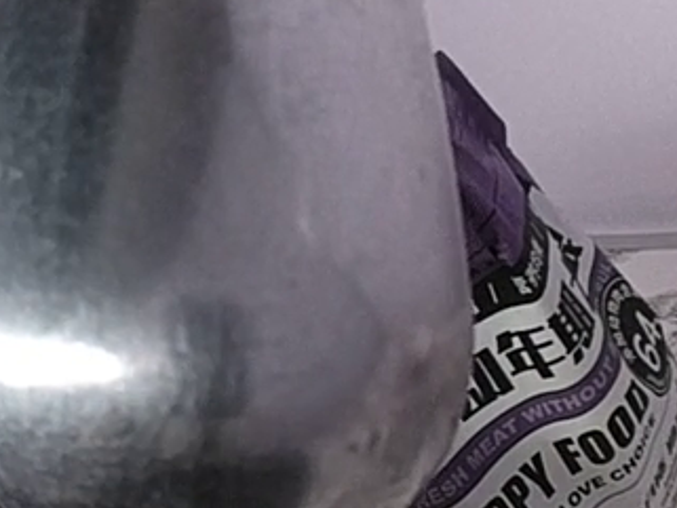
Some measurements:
Could you check if the point at <136, 239> is closer to the camera than 0.1 m?
A) No B) Yes
B
How far into the scene is the scoop bowl near <207, 176>, counting from the camera?
A) 0.066 m B) 0.030 m C) 0.014 m
A
Depth estimate for the point at <95, 426>, please.
A) 0.154 m B) 0.060 m C) 0.096 m D) 0.037 m
B
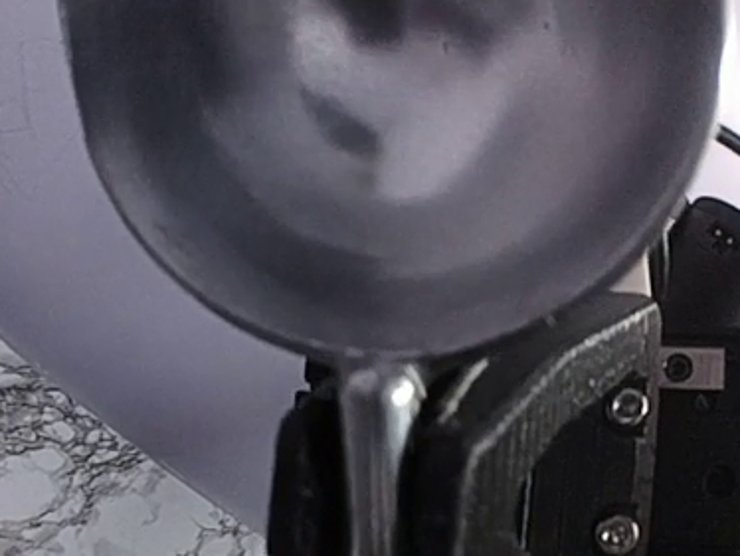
Could you check if the point at <208, 46> is closer to the camera than 0.027 m?
A) Yes B) No
B
How far into the scene is the point at <101, 426>, counting from the camera?
A) 0.564 m B) 1.077 m
A
Depth estimate for the point at <18, 283>, please.
A) 0.622 m B) 0.359 m C) 1.076 m D) 1.863 m
A
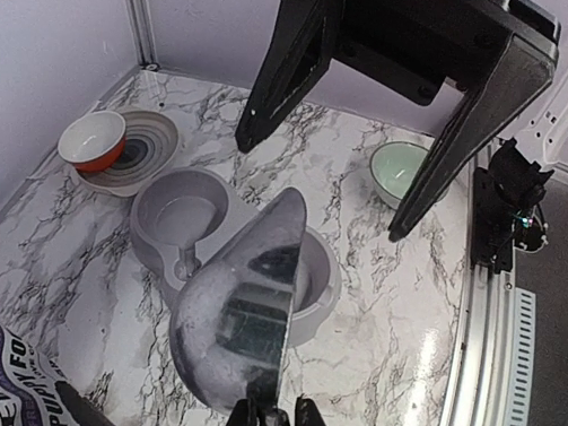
Could you check if the polished metal scoop near <243, 322> is closer to the camera than 0.18 m?
A) Yes B) No
A
How far into the scene is the point at <535, 305>, counting from the camera?
A) 0.253 m B) 0.465 m
B
Depth estimate for the point at <279, 84>, please.
A) 0.678 m B) 0.214 m C) 0.120 m D) 0.381 m
C
